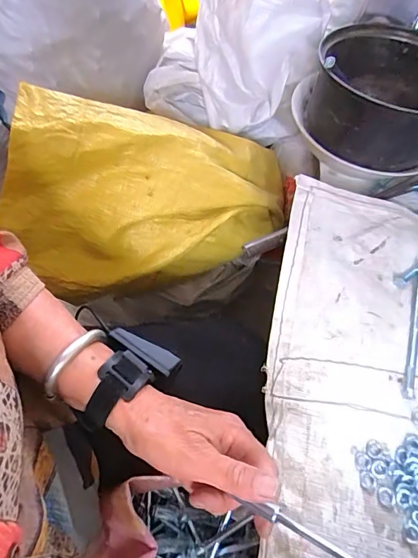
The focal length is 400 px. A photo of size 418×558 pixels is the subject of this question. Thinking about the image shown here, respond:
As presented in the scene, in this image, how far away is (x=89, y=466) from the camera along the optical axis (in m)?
0.375

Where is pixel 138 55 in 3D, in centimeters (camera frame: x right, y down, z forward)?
(-9.2, -28.9, 48.8)

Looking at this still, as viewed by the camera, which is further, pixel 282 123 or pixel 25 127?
pixel 282 123

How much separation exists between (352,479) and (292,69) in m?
0.469

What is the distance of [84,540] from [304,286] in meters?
0.295

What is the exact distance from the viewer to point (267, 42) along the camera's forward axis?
0.527m

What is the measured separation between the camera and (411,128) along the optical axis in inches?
15.52

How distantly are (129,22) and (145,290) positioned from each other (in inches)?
14.04

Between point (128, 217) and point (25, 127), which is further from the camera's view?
point (128, 217)

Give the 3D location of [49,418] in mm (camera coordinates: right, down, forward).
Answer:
(-142, 122, 360)

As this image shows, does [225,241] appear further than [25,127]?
Yes

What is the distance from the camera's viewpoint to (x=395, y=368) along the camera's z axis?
0.399 meters

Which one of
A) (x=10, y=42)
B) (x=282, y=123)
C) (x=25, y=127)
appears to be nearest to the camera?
(x=25, y=127)

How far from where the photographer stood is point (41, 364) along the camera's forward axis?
315mm

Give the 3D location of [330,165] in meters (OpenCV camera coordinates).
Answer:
(0.151, -0.145, 0.512)

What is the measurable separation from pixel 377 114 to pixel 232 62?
21.9cm

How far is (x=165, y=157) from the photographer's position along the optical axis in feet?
1.487

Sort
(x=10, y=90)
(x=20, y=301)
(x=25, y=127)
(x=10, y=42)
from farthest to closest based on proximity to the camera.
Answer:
(x=10, y=90)
(x=10, y=42)
(x=25, y=127)
(x=20, y=301)

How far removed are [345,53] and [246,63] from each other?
0.125 meters

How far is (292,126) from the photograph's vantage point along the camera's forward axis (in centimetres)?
59.3

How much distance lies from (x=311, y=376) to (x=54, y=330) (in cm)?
23.2

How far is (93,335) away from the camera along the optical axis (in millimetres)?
342

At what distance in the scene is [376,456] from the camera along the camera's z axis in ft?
1.211
